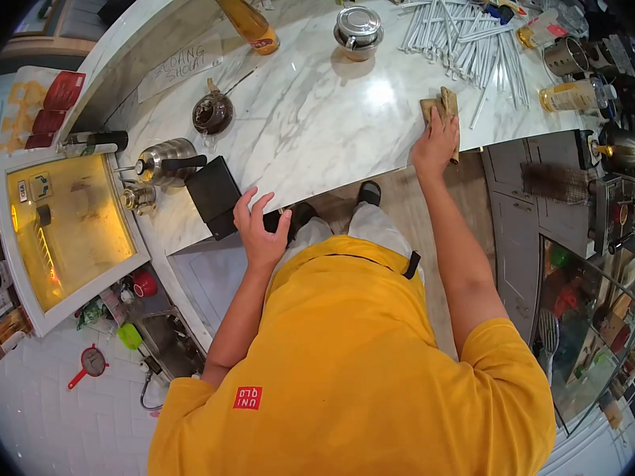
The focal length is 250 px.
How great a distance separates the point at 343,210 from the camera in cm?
146.1

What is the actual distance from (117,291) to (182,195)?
586 millimetres

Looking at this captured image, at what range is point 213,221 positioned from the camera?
58.6 centimetres

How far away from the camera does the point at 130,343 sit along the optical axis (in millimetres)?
807

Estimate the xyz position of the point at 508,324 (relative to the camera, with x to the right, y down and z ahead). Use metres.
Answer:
(0.245, 0.109, 0.228)

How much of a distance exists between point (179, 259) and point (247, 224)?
434mm

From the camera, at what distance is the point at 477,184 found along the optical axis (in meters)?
1.221

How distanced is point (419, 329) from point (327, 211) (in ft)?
3.863

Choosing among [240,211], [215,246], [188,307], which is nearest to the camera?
[240,211]

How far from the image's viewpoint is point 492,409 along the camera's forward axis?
0.127m

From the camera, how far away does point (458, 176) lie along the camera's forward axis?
1223mm

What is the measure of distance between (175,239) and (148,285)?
225mm

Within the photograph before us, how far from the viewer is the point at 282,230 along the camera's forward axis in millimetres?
447

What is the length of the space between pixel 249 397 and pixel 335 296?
0.567 ft

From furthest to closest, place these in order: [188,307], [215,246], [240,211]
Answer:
1. [215,246]
2. [188,307]
3. [240,211]

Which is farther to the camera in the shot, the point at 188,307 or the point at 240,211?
the point at 188,307

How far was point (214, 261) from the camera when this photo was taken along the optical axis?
3.003 ft

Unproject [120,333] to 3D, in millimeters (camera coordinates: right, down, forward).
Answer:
(-921, 430, 791)

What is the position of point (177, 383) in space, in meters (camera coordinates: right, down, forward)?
(-0.205, 0.209, 0.266)

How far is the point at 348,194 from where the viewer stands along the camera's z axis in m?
1.363

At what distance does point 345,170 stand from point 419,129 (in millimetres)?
195
